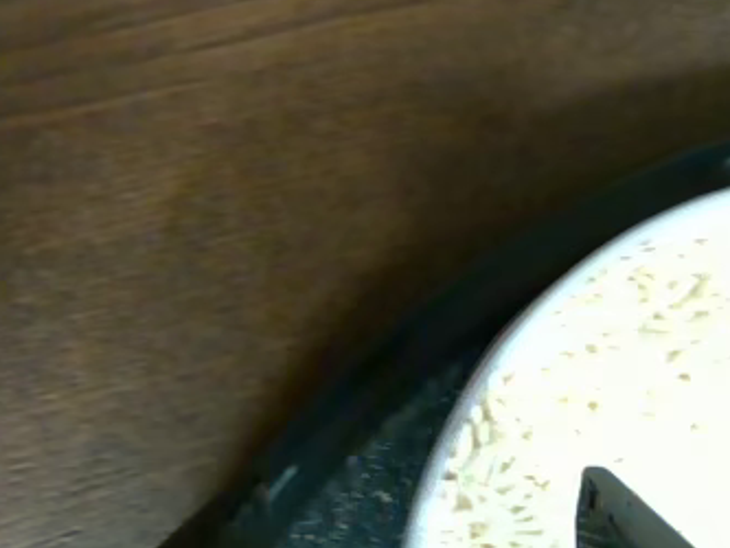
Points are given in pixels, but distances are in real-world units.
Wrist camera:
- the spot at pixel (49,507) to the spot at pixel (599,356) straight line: 10.9 centimetres
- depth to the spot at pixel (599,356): 12.4 centimetres
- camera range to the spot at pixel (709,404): 12.9 centimetres
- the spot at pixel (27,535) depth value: 14.5 centimetres
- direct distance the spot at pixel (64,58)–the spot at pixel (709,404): 13.9 centimetres
